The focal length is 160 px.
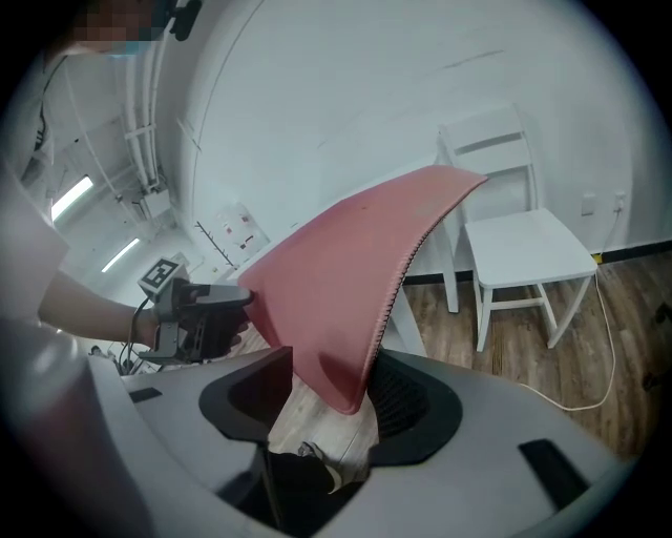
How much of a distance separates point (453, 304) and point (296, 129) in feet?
4.25

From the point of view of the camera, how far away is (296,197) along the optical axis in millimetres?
1082

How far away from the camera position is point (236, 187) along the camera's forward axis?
1.34 metres

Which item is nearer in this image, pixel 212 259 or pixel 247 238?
pixel 247 238

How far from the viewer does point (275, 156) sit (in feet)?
3.02

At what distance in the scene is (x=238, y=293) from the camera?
192 mm

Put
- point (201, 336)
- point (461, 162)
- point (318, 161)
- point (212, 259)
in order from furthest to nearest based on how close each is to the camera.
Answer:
point (212, 259), point (318, 161), point (461, 162), point (201, 336)

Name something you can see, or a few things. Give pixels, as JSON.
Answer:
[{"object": "white chair", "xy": [515, 242]}]

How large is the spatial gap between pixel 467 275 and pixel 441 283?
180 mm

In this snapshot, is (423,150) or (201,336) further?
(423,150)

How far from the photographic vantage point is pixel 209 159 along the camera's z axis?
1.23 m

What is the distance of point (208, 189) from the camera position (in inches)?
63.64

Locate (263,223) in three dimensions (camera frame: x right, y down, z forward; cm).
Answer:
(-73.4, -45.4, 151.6)

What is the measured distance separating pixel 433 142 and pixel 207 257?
226.77 inches

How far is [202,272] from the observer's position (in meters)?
4.11

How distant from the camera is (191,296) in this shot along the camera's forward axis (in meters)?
0.17

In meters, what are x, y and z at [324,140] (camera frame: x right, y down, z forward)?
(-0.052, -0.685, 0.720)

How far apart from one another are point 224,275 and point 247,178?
204.1 centimetres
